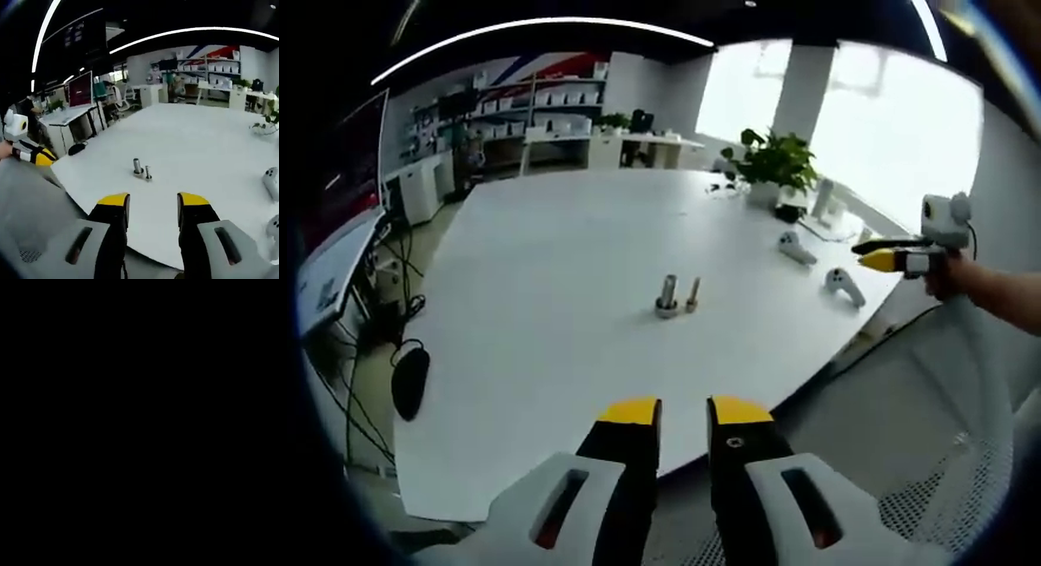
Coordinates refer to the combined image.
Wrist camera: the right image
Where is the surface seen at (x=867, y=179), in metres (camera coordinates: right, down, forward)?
(1.936, -1.126, 1.869)

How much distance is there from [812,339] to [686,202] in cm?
61.9

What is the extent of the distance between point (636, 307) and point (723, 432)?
12.87 inches

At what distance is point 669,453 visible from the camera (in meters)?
0.227

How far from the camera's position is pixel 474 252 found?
41.8 centimetres

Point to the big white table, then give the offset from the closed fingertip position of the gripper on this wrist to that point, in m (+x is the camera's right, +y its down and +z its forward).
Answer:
(547, 271), offset (-0.247, -0.082, 0.295)

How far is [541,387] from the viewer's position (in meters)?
0.252

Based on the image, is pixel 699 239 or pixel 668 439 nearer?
pixel 668 439

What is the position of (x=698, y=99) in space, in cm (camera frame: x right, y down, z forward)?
(33.7, -345.2, 361.2)

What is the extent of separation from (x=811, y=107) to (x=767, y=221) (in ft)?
8.368

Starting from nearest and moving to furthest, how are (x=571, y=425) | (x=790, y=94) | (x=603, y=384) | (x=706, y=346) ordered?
1. (x=571, y=425)
2. (x=603, y=384)
3. (x=706, y=346)
4. (x=790, y=94)

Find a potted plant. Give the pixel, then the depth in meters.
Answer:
(776, 159), 0.857 meters

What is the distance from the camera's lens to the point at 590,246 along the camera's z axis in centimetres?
50.9

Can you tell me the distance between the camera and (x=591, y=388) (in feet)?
0.887

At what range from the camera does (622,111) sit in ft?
13.947

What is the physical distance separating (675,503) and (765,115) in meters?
3.858

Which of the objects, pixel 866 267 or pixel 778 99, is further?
pixel 778 99

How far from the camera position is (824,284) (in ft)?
1.925

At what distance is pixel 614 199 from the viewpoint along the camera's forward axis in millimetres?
752
